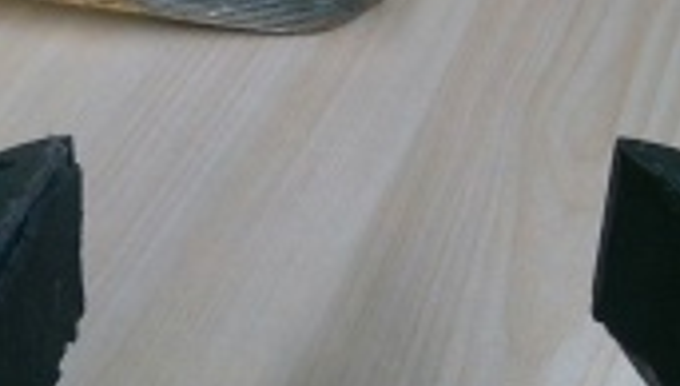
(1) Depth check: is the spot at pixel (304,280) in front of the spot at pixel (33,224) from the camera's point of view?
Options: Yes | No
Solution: No
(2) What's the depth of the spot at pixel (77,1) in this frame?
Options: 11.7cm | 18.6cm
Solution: 18.6cm
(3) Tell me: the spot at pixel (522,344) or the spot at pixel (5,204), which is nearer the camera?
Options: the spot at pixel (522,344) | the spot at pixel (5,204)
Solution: the spot at pixel (5,204)
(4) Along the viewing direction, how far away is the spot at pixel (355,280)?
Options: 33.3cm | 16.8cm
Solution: 16.8cm
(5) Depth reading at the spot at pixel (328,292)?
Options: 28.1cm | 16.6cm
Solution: 16.6cm
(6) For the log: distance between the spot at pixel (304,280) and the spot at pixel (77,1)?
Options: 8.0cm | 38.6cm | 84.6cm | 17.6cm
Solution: 8.0cm
